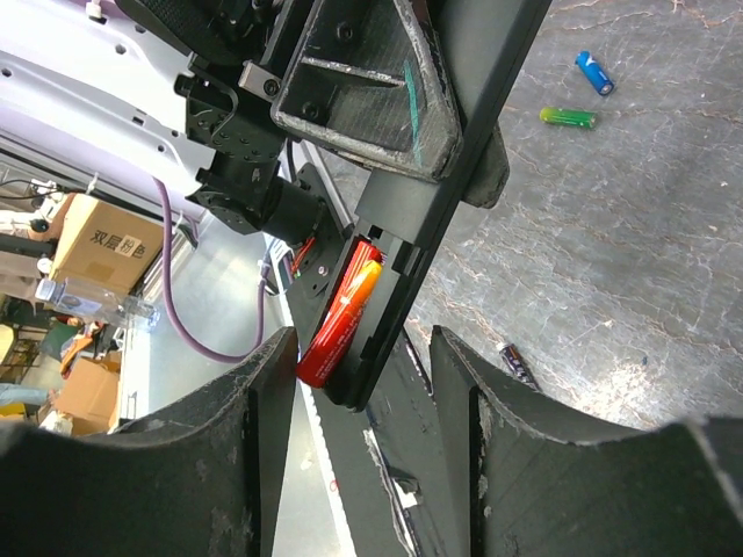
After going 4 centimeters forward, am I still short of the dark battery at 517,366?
yep

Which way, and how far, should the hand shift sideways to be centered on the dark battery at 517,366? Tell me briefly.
Close to 9.7 centimeters to the right.

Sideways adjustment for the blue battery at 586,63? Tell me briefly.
Roughly 16.3 centimeters to the right.

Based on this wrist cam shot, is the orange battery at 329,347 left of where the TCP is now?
yep

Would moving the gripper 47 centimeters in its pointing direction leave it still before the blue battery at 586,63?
nope

